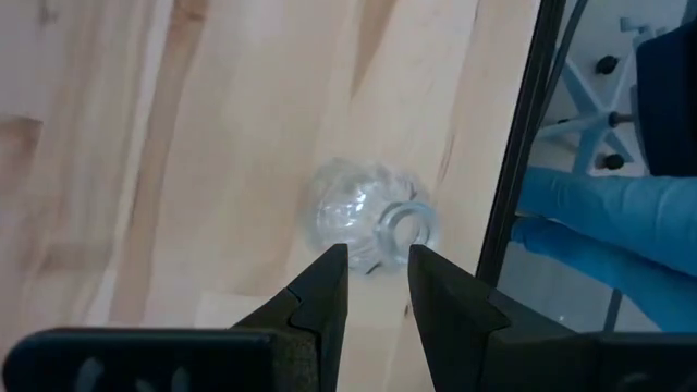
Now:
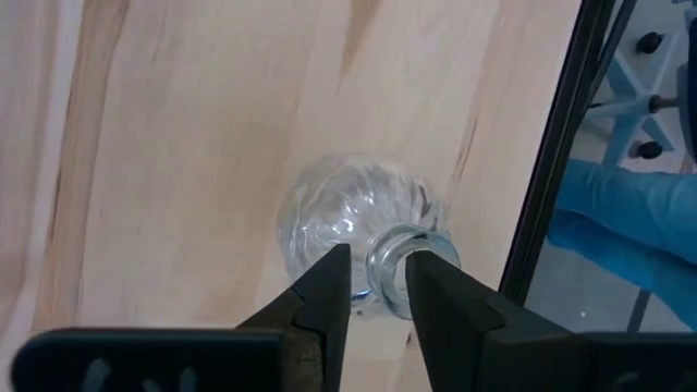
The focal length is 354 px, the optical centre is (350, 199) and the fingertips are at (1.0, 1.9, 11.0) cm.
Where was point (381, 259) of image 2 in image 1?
[385, 225]
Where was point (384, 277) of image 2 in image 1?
[389, 237]
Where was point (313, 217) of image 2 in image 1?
[332, 201]
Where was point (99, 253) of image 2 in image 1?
[167, 238]
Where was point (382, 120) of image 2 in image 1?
[382, 131]
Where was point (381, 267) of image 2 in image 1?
[385, 231]
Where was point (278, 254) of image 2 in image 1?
[305, 232]
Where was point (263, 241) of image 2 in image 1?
[292, 224]
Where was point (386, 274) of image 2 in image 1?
[389, 235]
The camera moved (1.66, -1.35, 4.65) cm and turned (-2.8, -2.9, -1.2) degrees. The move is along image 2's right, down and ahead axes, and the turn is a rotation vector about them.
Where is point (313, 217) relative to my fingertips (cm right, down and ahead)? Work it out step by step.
Same point in image 1: (332, 201)
Lens distortion: small
Corrected for the turn = (332, 201) rotated by (2.8, 2.9, 1.2) degrees = (350, 184)
Parallax in x = 350 - 313 = 37 px
Pixels from centre = 350 - 350 = 0 px
Depth = (focal length × move right - pixels from centre × move ahead) / parallax = (354 × 1.66 - 0 × 4.65) / 37 = (587.64 - 0) / 37 = 587.64 / 37 = 15.9 cm
Right of the camera = (x - centre x) × depth / focal length = (313 - 350) × 15.9 / 354 = -1.7 cm
Down from the camera = (y - centre y) × depth / focal length = (217 - 199) × 15.9 / 354 = 0.8 cm
From the fingertips = (right, down, depth) - fingertips = (-1.7, 0.8, 15.9) - (1.0, 1.9, 11.0) = (-2.7, -1.1, 4.9) cm
If I closed now, would that point be between the fingertips? no
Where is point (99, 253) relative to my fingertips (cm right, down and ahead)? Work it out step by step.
Same point in image 1: (167, 238)
Lens distortion: small
Corrected for the turn = (167, 238) rotated by (2.8, 2.9, 1.2) degrees = (189, 216)
Parallax in x = 189 - 99 = 90 px
Pixels from centre = 189 - 350 = -161 px
Depth = (focal length × move right - pixels from centre × move ahead) / parallax = (354 × 1.66 - (-161) × 4.65) / 90 = (587.64 - (-748.65)) / 90 = 1336.29 / 90 = 14.8 cm
Right of the camera = (x - centre x) × depth / focal length = (99 - 350) × 14.8 / 354 = -10.5 cm
Down from the camera = (y - centre y) × depth / focal length = (253 - 199) × 14.8 / 354 = 2.3 cm
From the fingertips = (right, down, depth) - fingertips = (-10.5, 2.3, 14.8) - (1.0, 1.9, 11.0) = (-11.5, 0.4, 3.8) cm
If I closed now, would that point be between the fingertips? no
